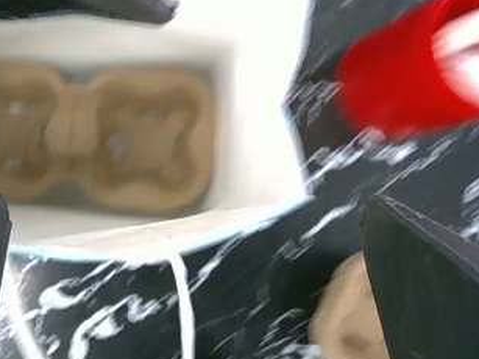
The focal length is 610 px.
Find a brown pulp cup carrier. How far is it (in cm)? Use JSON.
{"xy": [16, 131], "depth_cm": 50.4}
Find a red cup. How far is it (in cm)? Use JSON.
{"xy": [393, 89], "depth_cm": 50.3}
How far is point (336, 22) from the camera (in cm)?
60.0
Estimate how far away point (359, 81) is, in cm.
54.9
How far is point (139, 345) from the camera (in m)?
0.506
